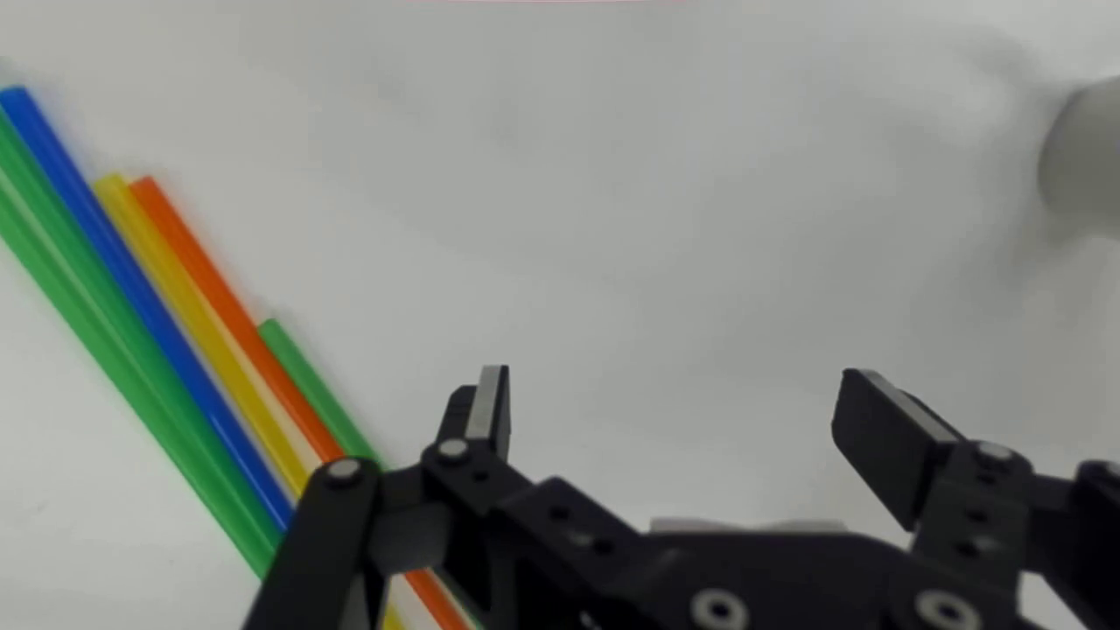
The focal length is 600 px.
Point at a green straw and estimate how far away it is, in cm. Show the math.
Location: (52, 250)
Edges: (100, 365), (147, 334)
Size in the image = sqrt((147 - 100)**2 + (365 - 334)**2) = 56 px
Real size ~ 1.9 cm
Depth = focal length * real size / size in the image = 600 * 1.9 / 56 = 20.4 cm
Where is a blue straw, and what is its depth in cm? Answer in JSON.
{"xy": [153, 309], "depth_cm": 19.9}
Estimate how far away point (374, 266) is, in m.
0.211
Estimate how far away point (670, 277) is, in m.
0.234
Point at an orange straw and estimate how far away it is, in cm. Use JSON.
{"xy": [153, 199], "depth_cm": 18.9}
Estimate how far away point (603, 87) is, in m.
0.206
